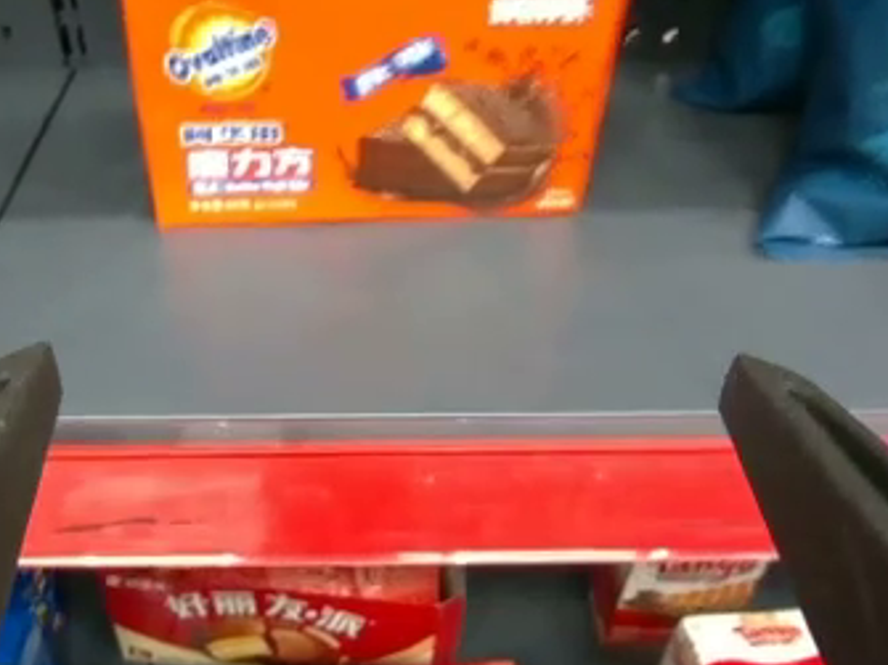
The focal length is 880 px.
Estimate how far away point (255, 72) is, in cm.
31.6
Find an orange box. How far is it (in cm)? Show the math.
Position in the image: (372, 62)
Edge pixels: (134, 78), (613, 62)
Span in pixels = sqrt((613 - 134)^2 + (78 - 62)^2) = 479 px
True span: about 17.6 cm
Distance = focal length * true span / span in pixels = 880 * 17.6 / 479 = 32.3 cm
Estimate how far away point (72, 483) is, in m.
0.271
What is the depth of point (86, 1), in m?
0.459
